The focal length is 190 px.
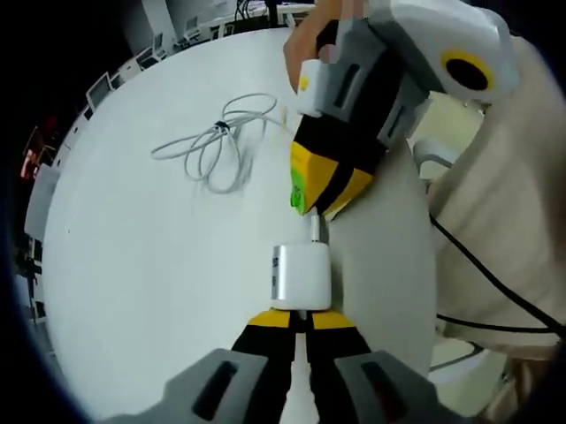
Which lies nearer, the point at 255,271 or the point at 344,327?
the point at 344,327

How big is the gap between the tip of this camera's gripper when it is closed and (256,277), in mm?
31

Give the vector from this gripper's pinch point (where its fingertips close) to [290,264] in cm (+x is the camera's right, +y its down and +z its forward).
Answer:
(-0.1, -2.4, -2.3)

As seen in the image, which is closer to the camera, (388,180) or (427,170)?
(388,180)

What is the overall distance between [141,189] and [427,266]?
1.055 ft

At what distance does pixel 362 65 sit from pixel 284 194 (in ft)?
0.386

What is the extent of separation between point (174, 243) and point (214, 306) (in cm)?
7.0

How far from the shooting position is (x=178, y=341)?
11.7 cm

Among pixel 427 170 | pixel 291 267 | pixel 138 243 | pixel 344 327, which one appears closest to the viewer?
pixel 344 327

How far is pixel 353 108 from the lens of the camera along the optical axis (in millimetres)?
90

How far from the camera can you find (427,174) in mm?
423

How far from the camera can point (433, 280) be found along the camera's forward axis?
0.127 metres

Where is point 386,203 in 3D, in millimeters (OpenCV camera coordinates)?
(81, -13, 153)

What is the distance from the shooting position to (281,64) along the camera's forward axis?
24.6 cm

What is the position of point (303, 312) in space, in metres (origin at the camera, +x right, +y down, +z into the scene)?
(0.004, 0.056, 0.101)

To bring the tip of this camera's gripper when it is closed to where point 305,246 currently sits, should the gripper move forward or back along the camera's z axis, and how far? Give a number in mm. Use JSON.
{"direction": "back", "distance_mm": 20}

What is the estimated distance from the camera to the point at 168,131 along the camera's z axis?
0.665 ft

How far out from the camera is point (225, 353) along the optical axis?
0.053m

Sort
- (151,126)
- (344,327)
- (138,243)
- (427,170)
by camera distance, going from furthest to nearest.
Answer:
(427,170) > (151,126) > (138,243) > (344,327)

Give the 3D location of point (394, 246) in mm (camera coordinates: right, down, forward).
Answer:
(82, 24, 140)

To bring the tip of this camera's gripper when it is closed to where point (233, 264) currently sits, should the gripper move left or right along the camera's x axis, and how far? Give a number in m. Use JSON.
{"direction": "left", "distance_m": 0.048}

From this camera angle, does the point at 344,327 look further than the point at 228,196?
No

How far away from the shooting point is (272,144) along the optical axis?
0.587 ft

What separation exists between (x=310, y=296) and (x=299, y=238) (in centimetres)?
5.7

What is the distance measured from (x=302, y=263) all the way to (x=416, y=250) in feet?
0.352

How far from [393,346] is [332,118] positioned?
0.572 ft

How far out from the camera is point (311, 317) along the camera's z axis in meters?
0.092
